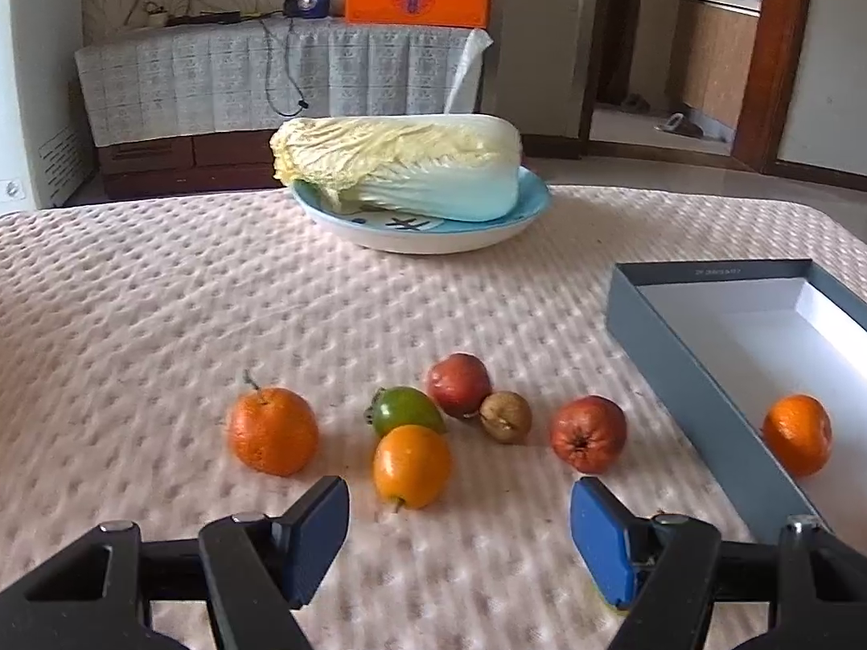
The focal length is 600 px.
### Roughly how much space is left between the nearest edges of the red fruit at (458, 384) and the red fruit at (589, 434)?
about 0.033 m

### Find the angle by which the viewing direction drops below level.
about 34°

